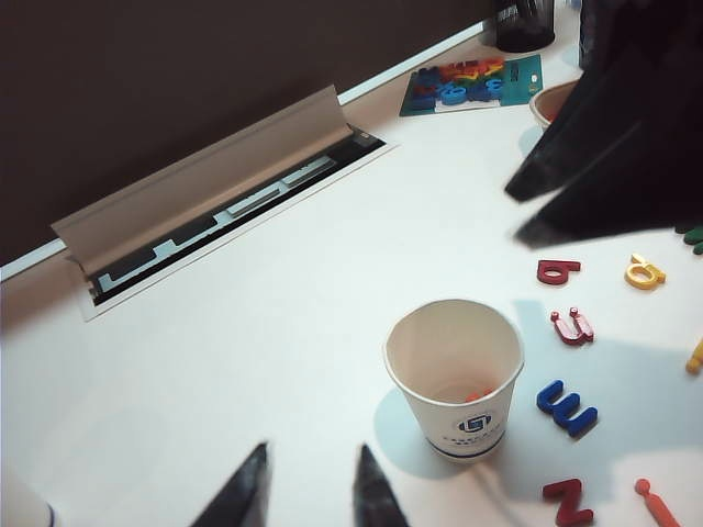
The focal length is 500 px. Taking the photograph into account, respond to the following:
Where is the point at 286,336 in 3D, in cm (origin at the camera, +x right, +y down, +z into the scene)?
(-6.3, 6.0, 42.0)

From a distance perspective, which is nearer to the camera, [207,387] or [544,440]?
[544,440]

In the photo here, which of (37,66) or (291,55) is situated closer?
(37,66)

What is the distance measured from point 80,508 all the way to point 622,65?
0.41 m

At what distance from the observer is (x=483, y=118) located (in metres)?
0.60

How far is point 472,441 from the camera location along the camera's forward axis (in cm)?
28.4

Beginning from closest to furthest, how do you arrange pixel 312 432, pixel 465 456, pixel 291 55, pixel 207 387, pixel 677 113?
1. pixel 677 113
2. pixel 465 456
3. pixel 312 432
4. pixel 207 387
5. pixel 291 55

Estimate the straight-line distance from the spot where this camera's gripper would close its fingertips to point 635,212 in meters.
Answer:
0.14

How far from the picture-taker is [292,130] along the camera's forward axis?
0.63 m

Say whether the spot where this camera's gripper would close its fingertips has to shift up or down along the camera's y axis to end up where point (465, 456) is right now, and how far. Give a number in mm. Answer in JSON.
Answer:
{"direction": "down", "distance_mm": 77}

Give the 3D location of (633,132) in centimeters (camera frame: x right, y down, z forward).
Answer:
(8.3, -4.0, 15.3)

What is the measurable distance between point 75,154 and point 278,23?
0.27 m

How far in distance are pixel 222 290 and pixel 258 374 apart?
117 mm

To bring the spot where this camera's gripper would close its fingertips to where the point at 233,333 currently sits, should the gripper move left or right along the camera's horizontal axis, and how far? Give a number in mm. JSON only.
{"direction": "left", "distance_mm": 102}

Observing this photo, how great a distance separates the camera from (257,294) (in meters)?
0.47

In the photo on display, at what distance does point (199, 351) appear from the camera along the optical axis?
1.410 feet

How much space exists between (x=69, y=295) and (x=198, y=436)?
0.26 meters

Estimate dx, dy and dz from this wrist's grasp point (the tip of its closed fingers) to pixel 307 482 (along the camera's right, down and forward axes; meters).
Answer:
(-0.026, 0.104, 0.230)

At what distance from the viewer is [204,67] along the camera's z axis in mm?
570

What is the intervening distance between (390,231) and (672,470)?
295 millimetres

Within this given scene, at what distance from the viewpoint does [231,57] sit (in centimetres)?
58.3

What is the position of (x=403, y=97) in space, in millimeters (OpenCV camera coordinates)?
(59, -232, 691)

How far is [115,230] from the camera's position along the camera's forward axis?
0.57m

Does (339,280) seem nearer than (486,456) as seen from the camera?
No

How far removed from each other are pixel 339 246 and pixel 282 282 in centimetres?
6.7

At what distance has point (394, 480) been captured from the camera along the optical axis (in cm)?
31.4

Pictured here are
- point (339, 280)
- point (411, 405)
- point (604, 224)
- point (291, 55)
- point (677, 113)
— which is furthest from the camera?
point (291, 55)
